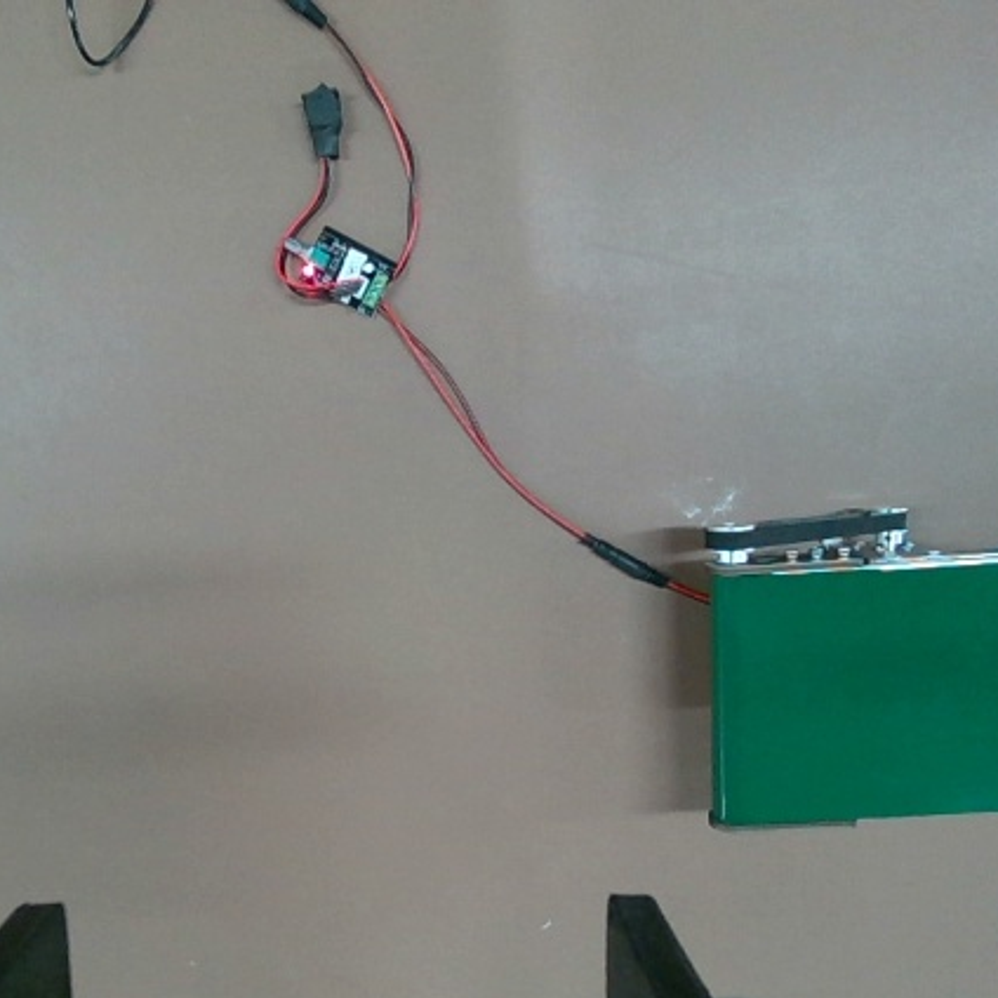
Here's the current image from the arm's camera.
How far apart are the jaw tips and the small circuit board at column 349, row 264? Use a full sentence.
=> The gap between the jaw tips and the small circuit board at column 349, row 264 is about 0.448 m.
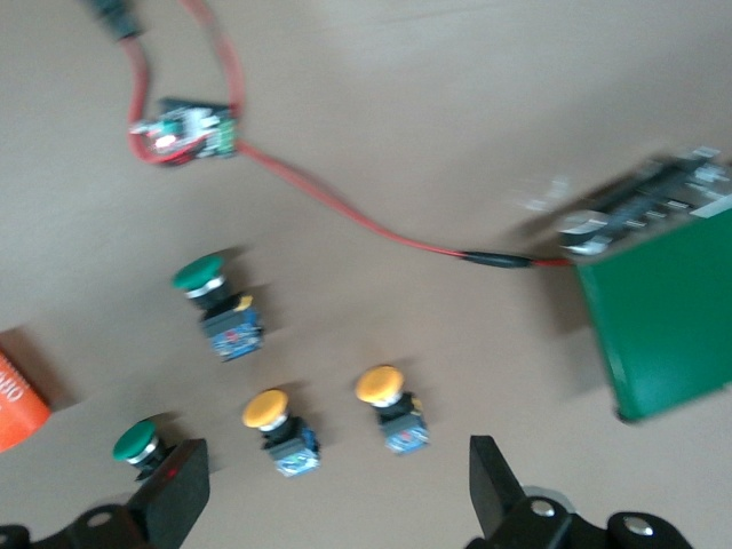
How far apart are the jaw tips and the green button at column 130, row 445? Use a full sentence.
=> The gap between the jaw tips and the green button at column 130, row 445 is about 0.297 m.
